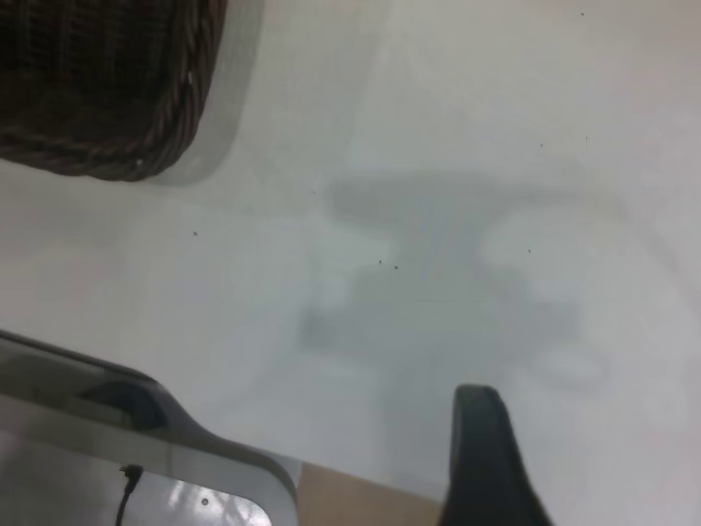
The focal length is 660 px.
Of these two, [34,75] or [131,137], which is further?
[34,75]

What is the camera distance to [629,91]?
1.243ft

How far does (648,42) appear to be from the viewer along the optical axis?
0.377m

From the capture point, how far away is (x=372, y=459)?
0.394 meters

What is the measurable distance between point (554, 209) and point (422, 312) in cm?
9.6

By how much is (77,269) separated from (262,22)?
172mm

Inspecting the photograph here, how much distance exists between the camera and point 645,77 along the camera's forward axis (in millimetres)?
378

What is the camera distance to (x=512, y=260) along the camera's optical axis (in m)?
0.386

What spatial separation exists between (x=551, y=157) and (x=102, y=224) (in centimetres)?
25.6

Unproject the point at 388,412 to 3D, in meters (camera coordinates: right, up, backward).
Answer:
(0.026, -0.085, -0.392)

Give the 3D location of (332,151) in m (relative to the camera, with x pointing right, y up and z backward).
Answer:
(-0.007, 0.066, -0.376)

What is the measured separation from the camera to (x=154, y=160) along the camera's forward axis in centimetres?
28.1

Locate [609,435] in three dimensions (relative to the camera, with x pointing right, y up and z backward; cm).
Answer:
(15.7, -9.9, -39.8)

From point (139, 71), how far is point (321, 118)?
10.0cm

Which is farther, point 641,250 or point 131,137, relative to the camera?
point 641,250

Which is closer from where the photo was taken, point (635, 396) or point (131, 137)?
point (131, 137)

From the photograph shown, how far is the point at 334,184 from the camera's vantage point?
378 millimetres

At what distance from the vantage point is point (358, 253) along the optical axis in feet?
1.254

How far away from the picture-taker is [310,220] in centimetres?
38.0

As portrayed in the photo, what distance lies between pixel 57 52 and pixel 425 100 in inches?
7.87
